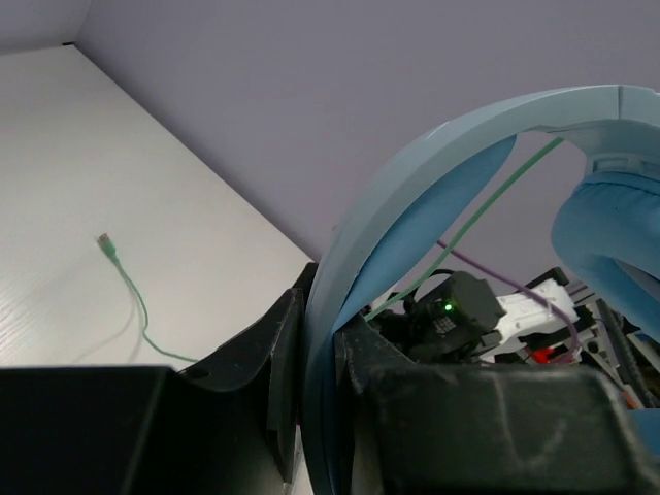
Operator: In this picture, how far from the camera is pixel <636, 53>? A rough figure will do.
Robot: 58cm
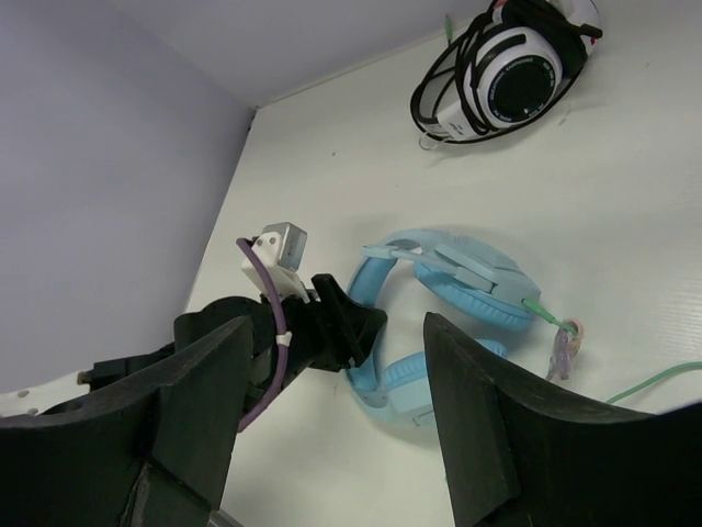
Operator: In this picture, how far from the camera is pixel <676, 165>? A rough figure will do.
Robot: 35cm
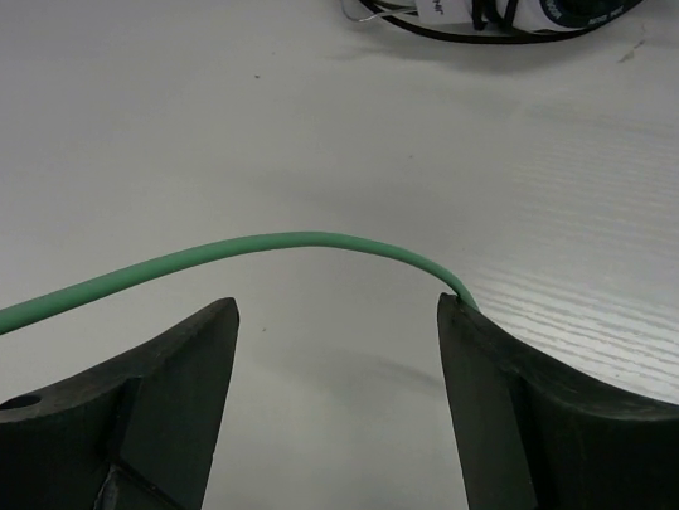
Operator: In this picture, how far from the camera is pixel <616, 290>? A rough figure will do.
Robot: 21cm
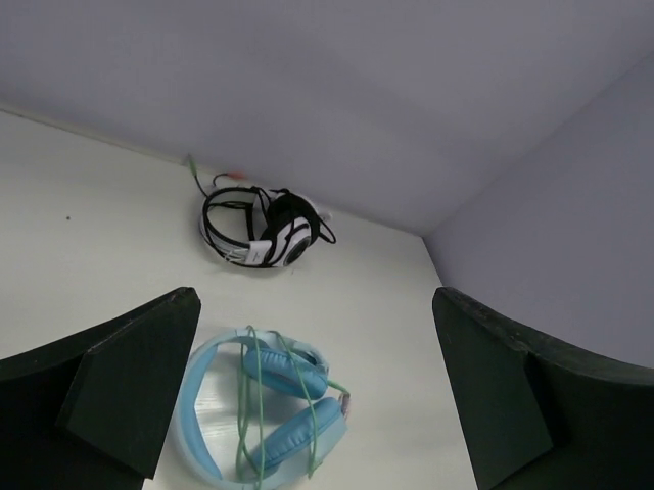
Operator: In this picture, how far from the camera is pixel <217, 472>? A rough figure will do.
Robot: 41cm
